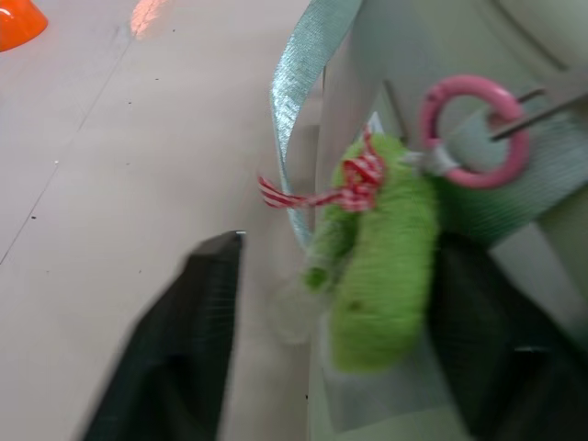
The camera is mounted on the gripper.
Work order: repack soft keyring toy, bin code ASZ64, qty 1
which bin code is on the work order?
ASZ64
I'd like the distance from the camera to the green plush keychain at x=386, y=267. In centimetres, please. Number only.
7.2
Does the camera see the point at x=139, y=331 from a shorter distance than the point at x=322, y=268? Reply YES or NO.
YES
What is the depth value of the point at x=356, y=192 (centimetres)? Number only.
8.1
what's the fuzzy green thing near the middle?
a small plush toy
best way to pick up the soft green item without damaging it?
grip its body gently, don't pull the bow
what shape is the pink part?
a round ring
